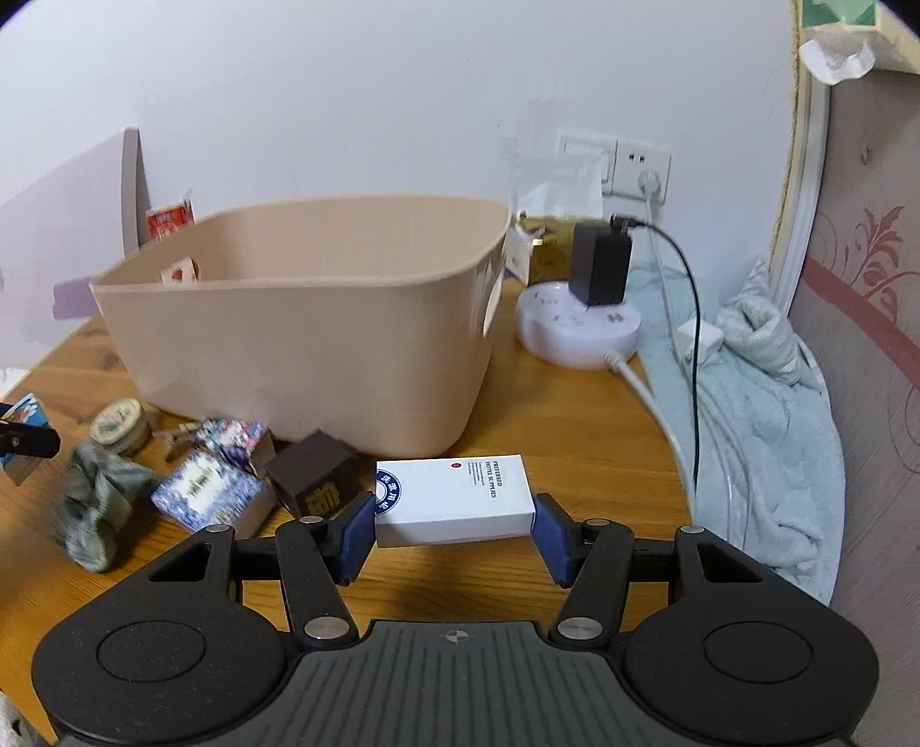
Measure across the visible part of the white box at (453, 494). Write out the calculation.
Physical span ≈ 2.9 cm
Edge pixels: (452, 458), (456, 543)
Apparent span = sqrt((456 - 452)^2 + (543 - 458)^2) = 85 px
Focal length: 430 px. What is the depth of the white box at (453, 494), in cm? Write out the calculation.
Depth = focal length * physical span / apparent span = 430 * 2.9 / 85 = 14.7 cm
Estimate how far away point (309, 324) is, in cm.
18.9
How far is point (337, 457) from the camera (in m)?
0.22
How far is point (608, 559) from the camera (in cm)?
8.0
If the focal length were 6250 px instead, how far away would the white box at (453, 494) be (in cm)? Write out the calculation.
Depth = focal length * physical span / apparent span = 6250 * 2.9 / 85 = 213.2 cm
